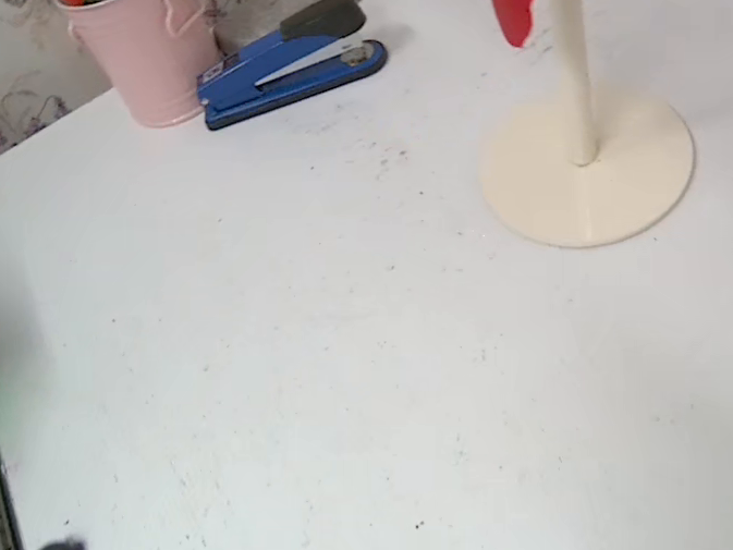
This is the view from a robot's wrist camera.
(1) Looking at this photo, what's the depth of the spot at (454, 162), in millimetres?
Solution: 504
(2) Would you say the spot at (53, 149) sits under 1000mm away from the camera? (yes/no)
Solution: Yes.
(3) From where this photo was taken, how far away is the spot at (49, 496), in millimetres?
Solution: 453
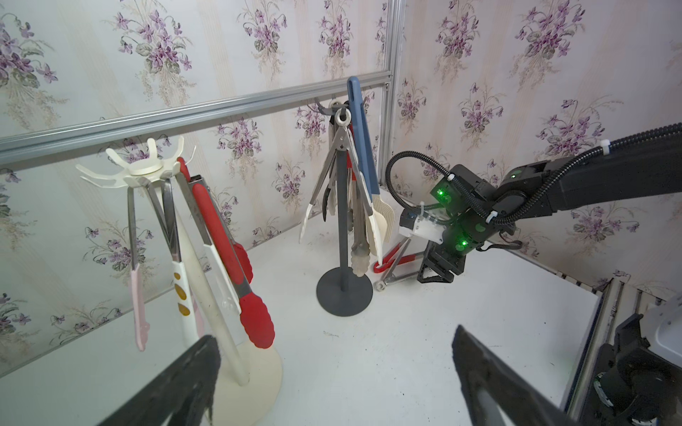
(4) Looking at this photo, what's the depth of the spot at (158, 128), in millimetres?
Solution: 484
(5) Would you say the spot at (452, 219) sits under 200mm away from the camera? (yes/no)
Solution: No.
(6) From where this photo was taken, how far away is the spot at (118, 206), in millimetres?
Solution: 511
